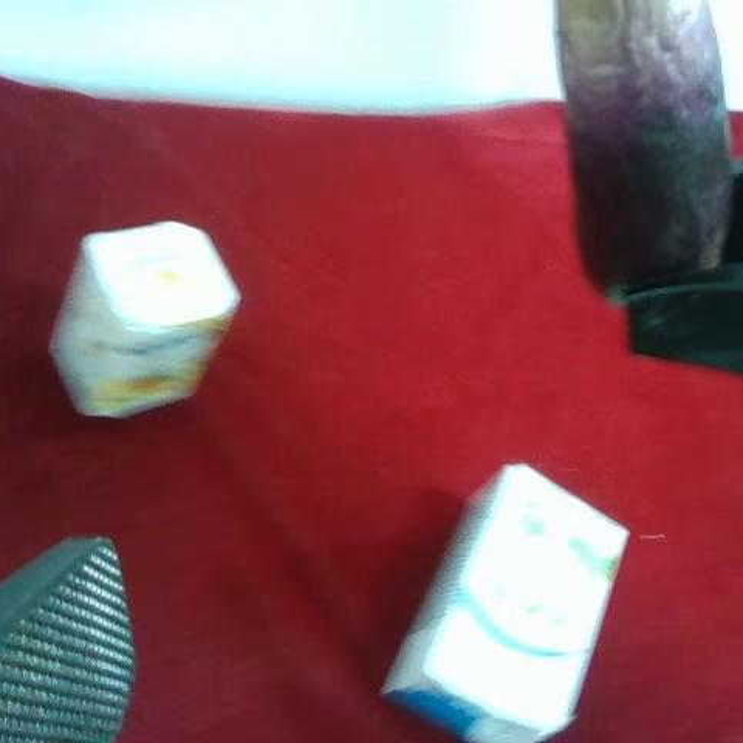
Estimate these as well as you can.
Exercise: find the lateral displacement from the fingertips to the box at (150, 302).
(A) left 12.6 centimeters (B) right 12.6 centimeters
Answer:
A
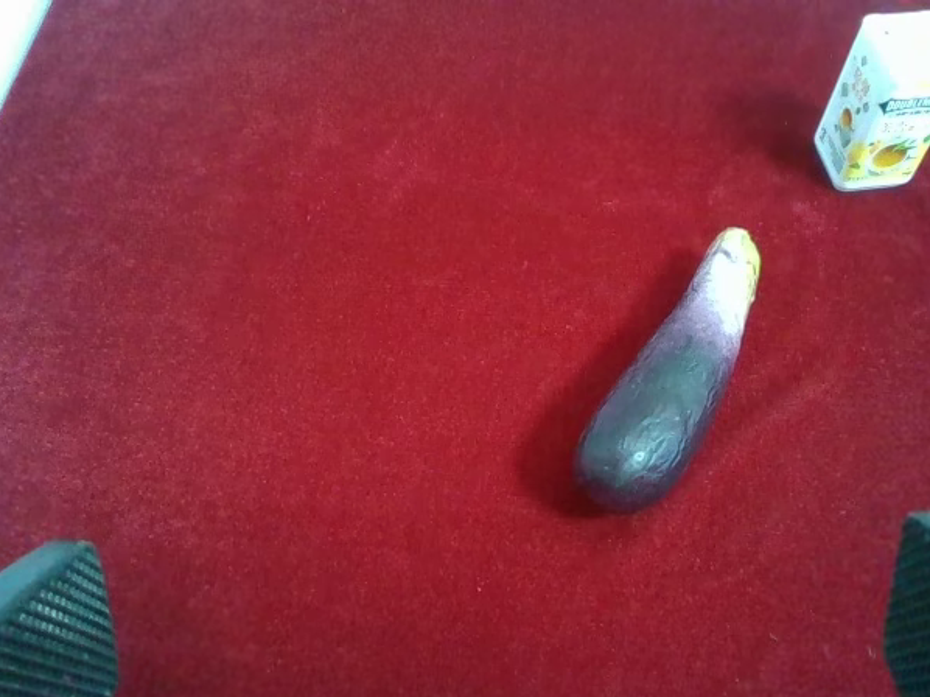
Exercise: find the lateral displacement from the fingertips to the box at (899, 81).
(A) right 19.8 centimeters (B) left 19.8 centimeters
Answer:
A
